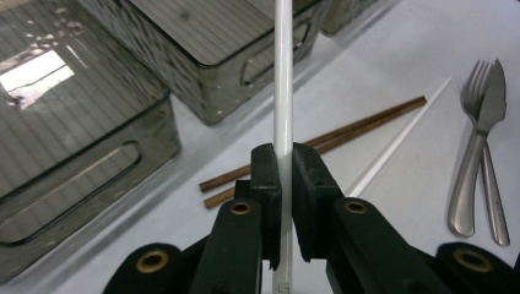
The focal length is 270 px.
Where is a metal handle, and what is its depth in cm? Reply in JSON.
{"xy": [496, 211], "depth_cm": 23.3}
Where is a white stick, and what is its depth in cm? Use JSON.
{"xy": [363, 180], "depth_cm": 23.4}
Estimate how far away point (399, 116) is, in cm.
27.1
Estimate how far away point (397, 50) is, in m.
0.32
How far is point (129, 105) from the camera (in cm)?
23.6
